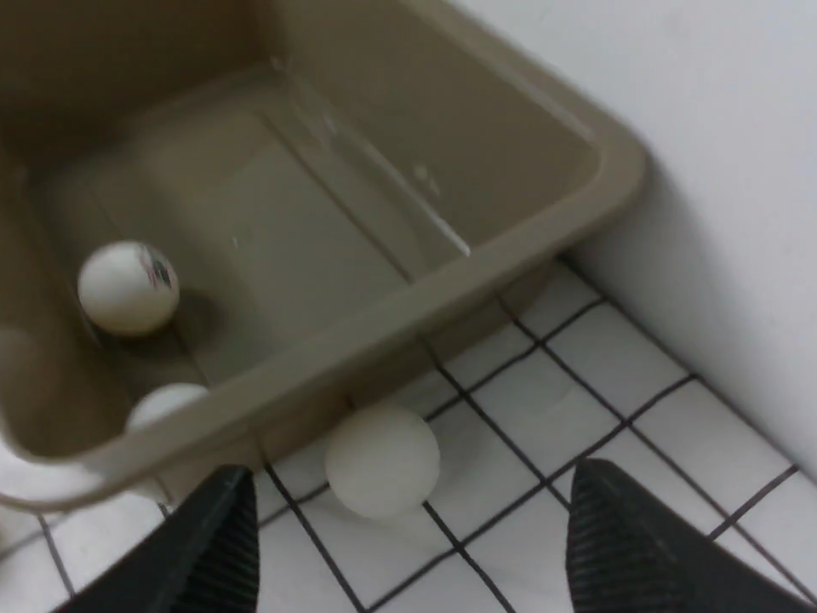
Q: Ignore everything else; how wide is the logo ball? Use a full sentence.
A: In reality, the logo ball is 41 millimeters wide.
Q: Checking: how far is the logo ball from my camera right now? Use a full sentence.
A: The picture puts the logo ball at a depth of 316 millimeters.
